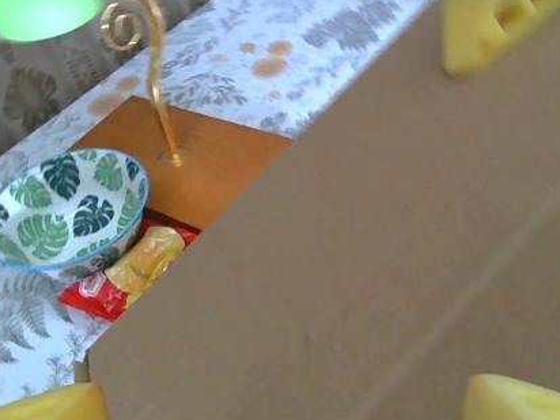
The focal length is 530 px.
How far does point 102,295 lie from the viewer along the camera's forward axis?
364 mm

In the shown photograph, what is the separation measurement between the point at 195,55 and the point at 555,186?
21.15 inches

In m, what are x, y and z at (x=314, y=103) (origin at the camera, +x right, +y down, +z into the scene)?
(0.034, -0.104, 0.523)

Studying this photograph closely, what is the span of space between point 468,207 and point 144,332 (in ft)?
0.482

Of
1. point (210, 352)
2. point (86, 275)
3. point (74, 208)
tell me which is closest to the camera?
point (210, 352)

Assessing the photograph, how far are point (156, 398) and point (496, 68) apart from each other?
176 millimetres

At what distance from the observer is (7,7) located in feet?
1.099

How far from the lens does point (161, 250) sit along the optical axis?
0.384m

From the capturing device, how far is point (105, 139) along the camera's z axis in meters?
0.496

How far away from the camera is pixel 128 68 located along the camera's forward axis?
620mm

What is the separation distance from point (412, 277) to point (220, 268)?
0.096m

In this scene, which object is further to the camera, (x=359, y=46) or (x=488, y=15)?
(x=359, y=46)

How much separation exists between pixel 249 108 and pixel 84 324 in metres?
0.266

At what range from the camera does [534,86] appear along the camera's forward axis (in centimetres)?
17.4

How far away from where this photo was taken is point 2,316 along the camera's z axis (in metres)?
0.391

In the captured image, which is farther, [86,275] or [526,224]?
[86,275]

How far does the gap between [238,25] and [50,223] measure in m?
0.359

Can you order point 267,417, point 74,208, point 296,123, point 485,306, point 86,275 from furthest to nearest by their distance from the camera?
point 296,123 > point 74,208 > point 86,275 > point 267,417 > point 485,306

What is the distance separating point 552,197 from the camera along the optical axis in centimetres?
14.2

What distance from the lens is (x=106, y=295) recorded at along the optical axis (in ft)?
1.194

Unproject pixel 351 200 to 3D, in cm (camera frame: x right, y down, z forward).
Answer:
(2.7, -0.4, 20.1)

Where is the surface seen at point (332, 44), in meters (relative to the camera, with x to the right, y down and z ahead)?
(0.059, -0.186, 0.597)

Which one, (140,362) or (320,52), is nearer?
(140,362)
